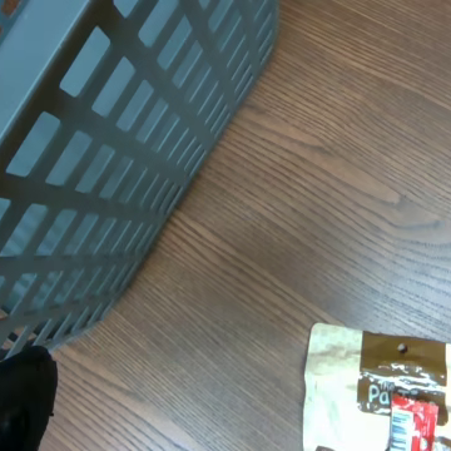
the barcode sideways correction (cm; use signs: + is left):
-10.6
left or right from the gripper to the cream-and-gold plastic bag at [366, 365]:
right
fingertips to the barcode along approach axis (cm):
14.3
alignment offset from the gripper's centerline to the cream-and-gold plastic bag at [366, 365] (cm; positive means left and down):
(-8.3, 17.9)
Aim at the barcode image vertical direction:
down
